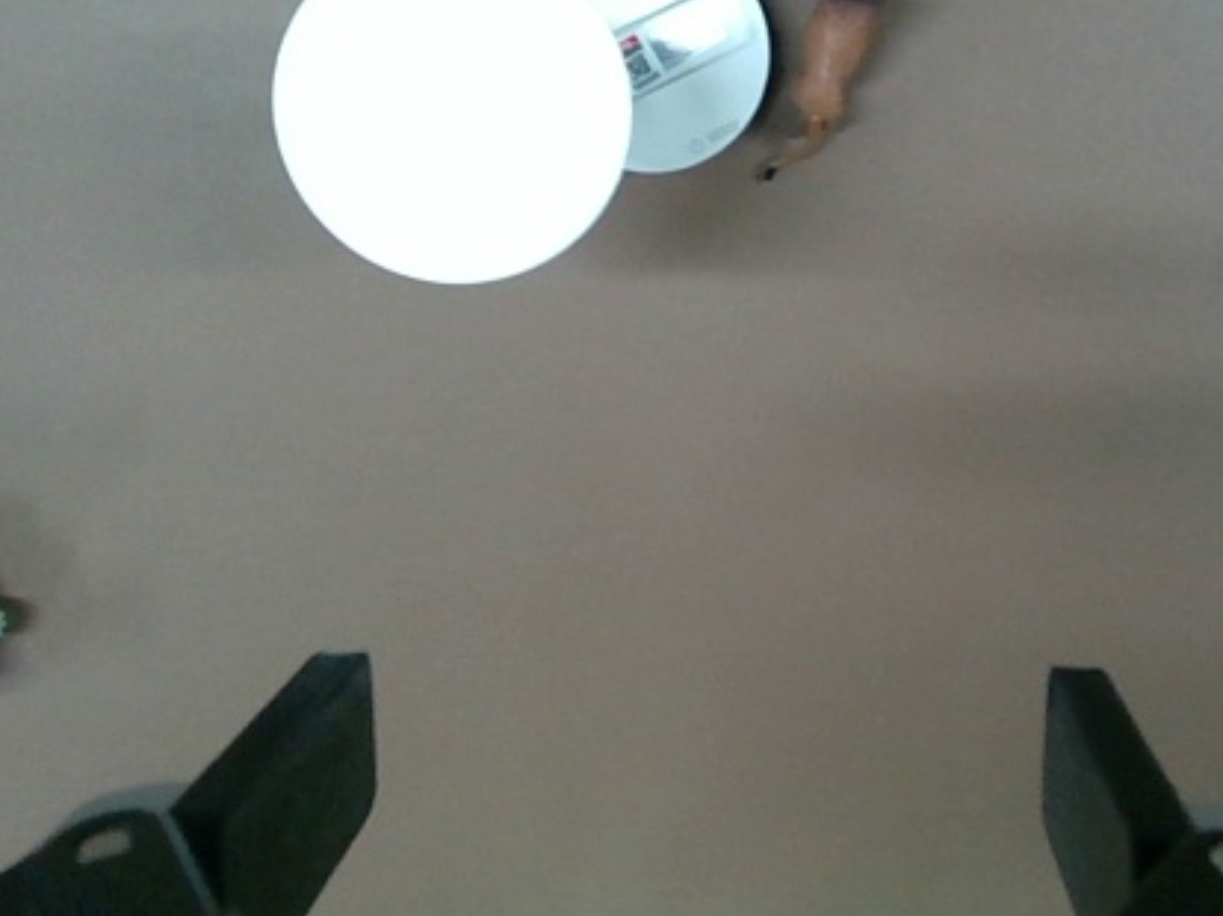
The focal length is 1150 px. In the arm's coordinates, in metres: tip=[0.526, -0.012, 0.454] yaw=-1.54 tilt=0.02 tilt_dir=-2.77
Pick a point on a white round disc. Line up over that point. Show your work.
White round disc: pixel (450, 78)
Going straight down, the gripper lands at: (758, 322)
Gap right in the image: about -0.097 m
Gap up in the image: about 0.113 m
Image right, in the arm's axes = (cos(yaw), sin(yaw)) = (cos(-1.54), sin(-1.54)) = (0.031, -1.000)
Image up, in the arm's axes = (-sin(yaw), cos(yaw)) = (1.000, 0.031)
Move = gap right * image right + gap up * image up = -0.097 * (0.031, -1.000) + 0.113 * (1.000, 0.031) = (0.110, 0.101) m
Target = tip + move = (0.526, -0.012) + (0.110, 0.101) = (0.636, 0.089) m
Distance to move = sqrt(0.110^2 + 0.101^2) = 0.149 m
Lined up before the move (within 0.02 m)? 0.149 >= 0.02, so no
